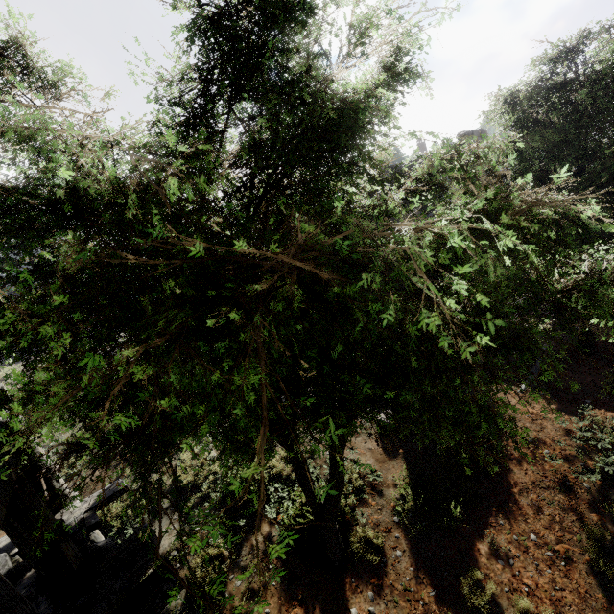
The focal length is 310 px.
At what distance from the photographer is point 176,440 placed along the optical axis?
4.02 ft

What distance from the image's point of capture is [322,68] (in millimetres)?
2586

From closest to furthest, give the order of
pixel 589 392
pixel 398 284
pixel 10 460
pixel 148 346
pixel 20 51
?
pixel 148 346 → pixel 398 284 → pixel 20 51 → pixel 10 460 → pixel 589 392

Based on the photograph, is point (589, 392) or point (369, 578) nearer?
point (369, 578)

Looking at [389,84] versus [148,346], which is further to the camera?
[389,84]

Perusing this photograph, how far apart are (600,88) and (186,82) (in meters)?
7.44

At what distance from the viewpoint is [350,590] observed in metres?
5.79

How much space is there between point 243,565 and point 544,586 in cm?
562

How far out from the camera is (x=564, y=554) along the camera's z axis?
559 centimetres

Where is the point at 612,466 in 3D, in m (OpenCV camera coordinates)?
(6.44, 3.37, 6.47)

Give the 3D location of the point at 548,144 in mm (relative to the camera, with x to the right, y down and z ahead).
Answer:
(6017, -4055, 7656)

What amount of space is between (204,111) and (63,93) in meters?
1.84

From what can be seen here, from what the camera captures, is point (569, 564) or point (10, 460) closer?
point (10, 460)

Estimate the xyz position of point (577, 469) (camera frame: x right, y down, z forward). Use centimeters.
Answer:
(575, 346, 654)

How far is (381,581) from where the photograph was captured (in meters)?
5.76

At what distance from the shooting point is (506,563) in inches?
224

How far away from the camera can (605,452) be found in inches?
265

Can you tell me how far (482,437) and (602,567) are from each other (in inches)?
109

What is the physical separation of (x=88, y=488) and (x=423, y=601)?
981cm

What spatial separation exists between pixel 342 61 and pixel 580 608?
8537 millimetres

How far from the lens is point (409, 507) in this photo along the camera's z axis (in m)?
6.62

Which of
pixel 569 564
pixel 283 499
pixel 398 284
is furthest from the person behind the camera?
pixel 283 499

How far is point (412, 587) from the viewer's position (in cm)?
564
